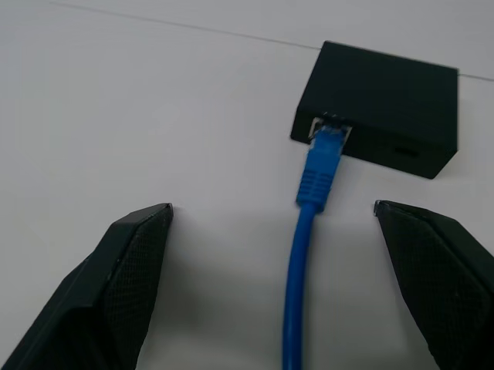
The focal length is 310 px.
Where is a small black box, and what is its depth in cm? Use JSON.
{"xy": [414, 134], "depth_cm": 10.9}
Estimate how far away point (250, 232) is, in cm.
11.0
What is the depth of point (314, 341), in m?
0.091
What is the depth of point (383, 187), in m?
0.120
